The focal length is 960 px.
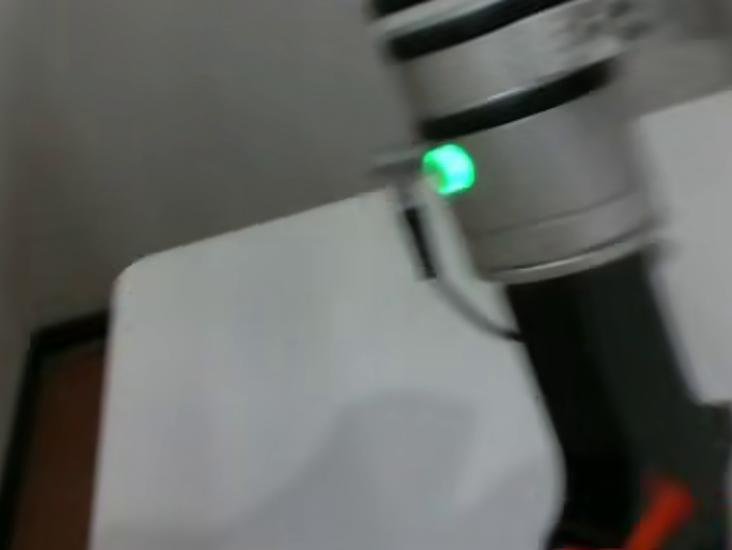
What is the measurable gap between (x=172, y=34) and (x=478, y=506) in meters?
0.88

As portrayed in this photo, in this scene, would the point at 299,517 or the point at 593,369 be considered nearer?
the point at 593,369

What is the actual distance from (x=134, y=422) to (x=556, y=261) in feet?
1.15

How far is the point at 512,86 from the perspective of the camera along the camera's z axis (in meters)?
0.28

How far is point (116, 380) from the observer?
2.008 ft

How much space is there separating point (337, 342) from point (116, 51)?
0.75 metres

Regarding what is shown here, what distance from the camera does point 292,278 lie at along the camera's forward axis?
658mm

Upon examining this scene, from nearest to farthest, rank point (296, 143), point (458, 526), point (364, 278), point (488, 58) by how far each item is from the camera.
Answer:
point (488, 58), point (458, 526), point (364, 278), point (296, 143)

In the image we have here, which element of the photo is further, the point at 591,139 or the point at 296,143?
the point at 296,143

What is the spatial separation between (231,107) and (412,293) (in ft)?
2.31

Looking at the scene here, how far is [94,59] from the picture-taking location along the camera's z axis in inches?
47.60

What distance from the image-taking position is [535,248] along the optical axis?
0.30 metres

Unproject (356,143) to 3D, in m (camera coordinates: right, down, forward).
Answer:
(-0.013, -0.173, 1.267)

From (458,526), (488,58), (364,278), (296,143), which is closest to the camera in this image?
(488,58)

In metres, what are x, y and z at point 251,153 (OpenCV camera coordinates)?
(-0.154, -0.164, 1.288)

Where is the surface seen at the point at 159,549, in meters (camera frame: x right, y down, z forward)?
(-0.104, 0.138, 0.485)

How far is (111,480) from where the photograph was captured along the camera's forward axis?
1.756ft

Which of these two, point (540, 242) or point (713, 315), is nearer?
point (540, 242)

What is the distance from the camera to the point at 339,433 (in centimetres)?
52.2

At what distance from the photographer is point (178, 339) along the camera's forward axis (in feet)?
2.07

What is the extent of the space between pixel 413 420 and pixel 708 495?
20.3 centimetres

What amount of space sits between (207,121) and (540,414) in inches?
34.05

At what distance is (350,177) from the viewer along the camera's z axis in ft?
4.26
